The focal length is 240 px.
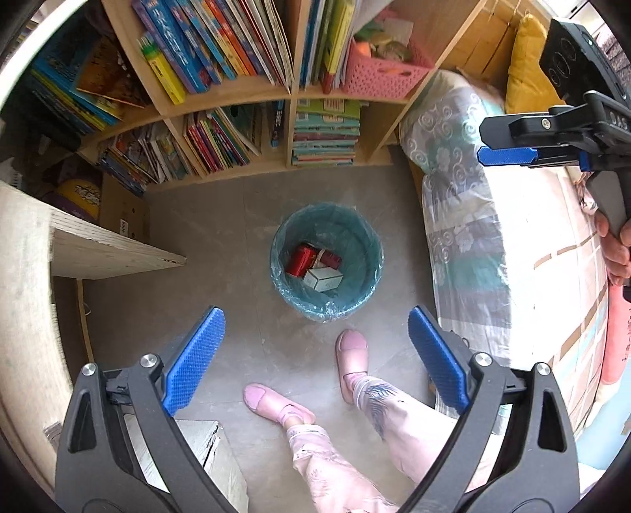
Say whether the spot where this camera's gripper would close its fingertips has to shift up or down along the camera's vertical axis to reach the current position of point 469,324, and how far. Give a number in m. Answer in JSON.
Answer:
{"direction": "down", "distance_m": 0.172}

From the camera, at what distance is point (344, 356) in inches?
27.87

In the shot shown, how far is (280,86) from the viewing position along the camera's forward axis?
1.457 ft

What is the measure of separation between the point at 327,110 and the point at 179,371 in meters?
0.680

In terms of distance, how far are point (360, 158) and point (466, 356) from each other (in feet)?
2.917

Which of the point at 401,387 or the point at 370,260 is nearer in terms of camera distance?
the point at 370,260

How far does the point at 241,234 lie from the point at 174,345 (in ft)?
2.363

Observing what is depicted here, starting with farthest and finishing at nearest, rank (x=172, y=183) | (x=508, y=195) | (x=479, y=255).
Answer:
(x=172, y=183), (x=479, y=255), (x=508, y=195)

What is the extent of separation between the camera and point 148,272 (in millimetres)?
687

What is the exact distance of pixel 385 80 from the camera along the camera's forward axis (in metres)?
0.411

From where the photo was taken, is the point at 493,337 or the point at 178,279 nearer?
the point at 493,337

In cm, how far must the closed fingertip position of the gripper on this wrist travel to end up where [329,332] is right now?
67.6

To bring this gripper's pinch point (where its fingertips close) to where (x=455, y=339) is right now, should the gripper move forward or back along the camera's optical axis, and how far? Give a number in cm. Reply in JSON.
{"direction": "back", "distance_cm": 5.2}

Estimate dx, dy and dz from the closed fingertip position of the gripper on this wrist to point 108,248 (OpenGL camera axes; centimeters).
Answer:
(-38.3, 3.3, -19.6)

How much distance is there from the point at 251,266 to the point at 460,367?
739 millimetres

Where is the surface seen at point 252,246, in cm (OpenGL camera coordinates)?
(-20.7, 0.3, -76.7)

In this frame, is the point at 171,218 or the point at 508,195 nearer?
the point at 508,195

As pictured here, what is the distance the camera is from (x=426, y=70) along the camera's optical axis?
36.6cm

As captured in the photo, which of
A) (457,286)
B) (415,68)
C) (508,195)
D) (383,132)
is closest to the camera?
(415,68)

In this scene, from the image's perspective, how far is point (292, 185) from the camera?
0.824 m

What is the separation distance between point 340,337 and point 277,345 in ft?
0.677

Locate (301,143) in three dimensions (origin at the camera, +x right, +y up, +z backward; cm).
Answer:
(-4.3, 31.3, -68.8)

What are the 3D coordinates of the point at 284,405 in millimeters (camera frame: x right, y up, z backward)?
(-99, -499, -647)

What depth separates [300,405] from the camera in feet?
2.230

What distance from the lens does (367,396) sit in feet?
1.716

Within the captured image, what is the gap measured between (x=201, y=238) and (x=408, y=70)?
0.756m

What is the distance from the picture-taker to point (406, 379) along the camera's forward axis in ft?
2.505
